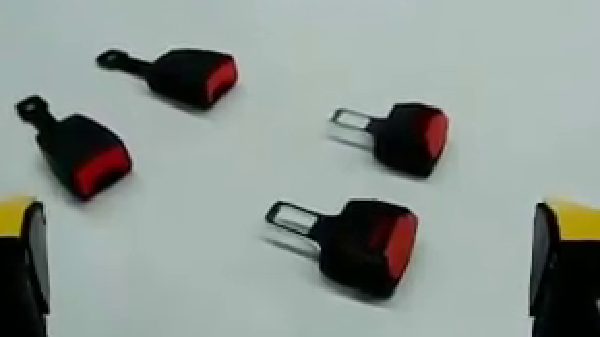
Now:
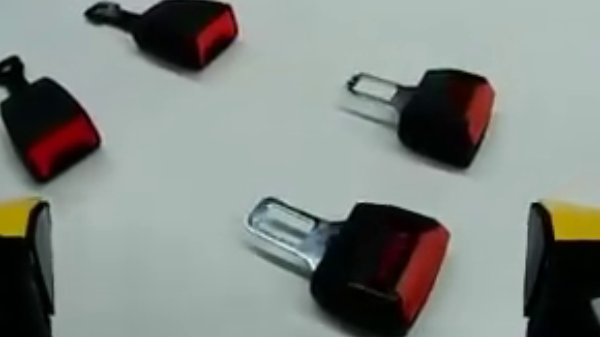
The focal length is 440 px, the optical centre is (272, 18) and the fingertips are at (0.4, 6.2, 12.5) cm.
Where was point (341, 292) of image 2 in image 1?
[342, 259]
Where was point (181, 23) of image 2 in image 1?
[189, 70]
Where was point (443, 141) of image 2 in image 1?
[409, 157]
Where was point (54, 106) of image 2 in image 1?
[90, 137]
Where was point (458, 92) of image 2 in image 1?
[419, 120]
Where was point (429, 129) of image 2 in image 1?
[397, 148]
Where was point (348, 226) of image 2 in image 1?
[343, 217]
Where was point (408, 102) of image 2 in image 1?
[380, 129]
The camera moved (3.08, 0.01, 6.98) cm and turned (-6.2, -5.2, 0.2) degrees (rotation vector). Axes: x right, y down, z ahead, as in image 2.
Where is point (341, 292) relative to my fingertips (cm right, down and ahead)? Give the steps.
Same point in image 1: (342, 259)
Lens distortion: significant, but it mostly cancels in the depth
Without the rotation = (342, 259) rotated by (6.2, 5.2, -0.2) degrees = (380, 204)
Shift in y = 204 - 292 = -88 px
Pixels from centre = 204 - 18 = 186 px
Depth = (focal length × move down - pixels from centre × move ahead) / shift = (440 × 0.01 - 186 × 6.98) / (-88) = (4.4 - 1298.28) / (-88) = -1293.88 / (-88) = 14.7 cm
Right of the camera ≈ 2.7 cm
Down from the camera ≈ 10.8 cm
Offset = (right, down, depth) - fingertips = (2.7, 10.8, 14.7) - (0.4, 6.2, 12.5) = (2.3, 4.6, 2.2) cm
Would closing now pinch that exact spot? no
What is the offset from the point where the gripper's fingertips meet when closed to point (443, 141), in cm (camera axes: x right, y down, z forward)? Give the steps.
Same point in image 1: (409, 157)
Lens distortion: too large to triangulate
Depth ≈ 21.6 cm
Right of the camera ≈ 9.1 cm
Down from the camera ≈ 6.6 cm
Offset = (right, down, depth) - fingertips = (9.1, 6.6, 21.6) - (0.4, 6.2, 12.5) = (8.7, 0.4, 9.1) cm
Would closing now pinch that exact spot? no
